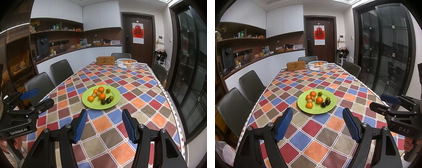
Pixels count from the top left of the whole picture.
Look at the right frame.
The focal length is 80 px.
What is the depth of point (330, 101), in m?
0.420
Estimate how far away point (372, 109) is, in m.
0.132
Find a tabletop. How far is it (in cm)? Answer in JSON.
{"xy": [318, 129], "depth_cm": 30.4}
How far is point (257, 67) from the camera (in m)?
1.098
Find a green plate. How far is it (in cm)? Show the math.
Position in the image: (332, 103)
Endpoints: (296, 101), (336, 101)
Span in the image = 336 − 296 = 40 px
True span ≈ 22.0 cm
Distance from the camera = focal length × true span / span in the image = 80 × 22.0 / 40 = 44.0 cm
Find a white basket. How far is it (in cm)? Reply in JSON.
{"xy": [318, 68], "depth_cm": 93.3}
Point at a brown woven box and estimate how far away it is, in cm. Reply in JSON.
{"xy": [296, 65], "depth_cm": 101.3}
